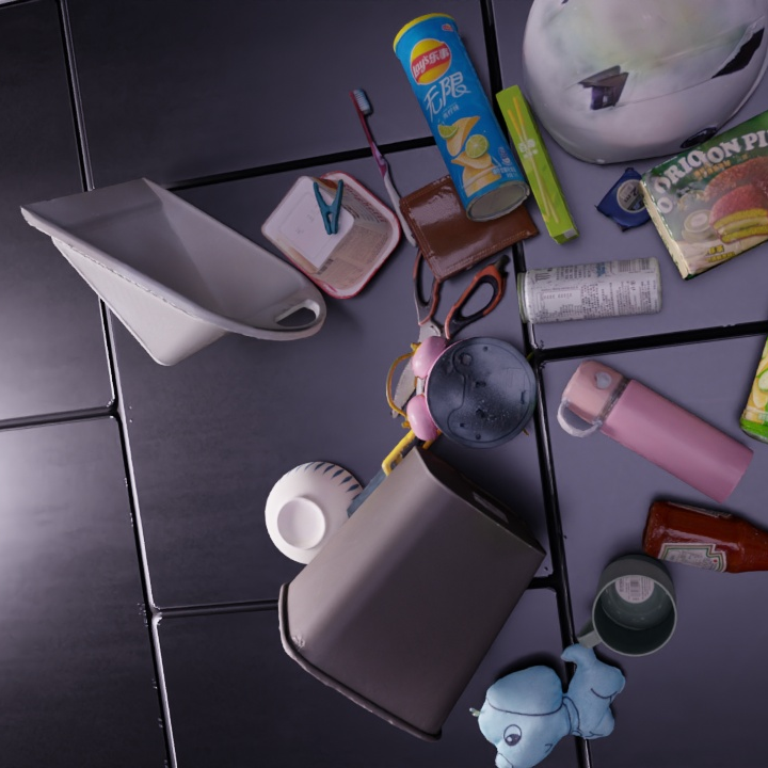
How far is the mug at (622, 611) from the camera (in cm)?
101.6
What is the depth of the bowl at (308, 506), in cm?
109.9
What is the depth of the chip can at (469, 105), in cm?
101.2
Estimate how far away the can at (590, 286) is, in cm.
102.6
